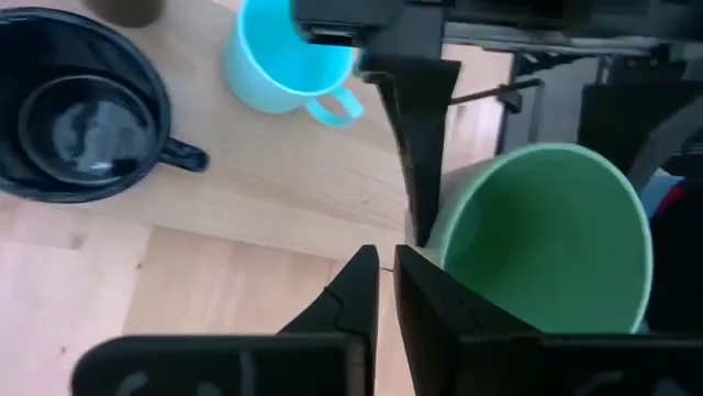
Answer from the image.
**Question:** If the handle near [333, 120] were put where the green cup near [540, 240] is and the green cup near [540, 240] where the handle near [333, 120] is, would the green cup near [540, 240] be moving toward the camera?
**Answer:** no

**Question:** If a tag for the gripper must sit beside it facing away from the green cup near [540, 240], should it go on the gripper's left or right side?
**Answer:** left

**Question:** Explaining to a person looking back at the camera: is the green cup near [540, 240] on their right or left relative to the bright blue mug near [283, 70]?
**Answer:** left

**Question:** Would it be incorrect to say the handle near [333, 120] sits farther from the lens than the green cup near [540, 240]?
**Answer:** no

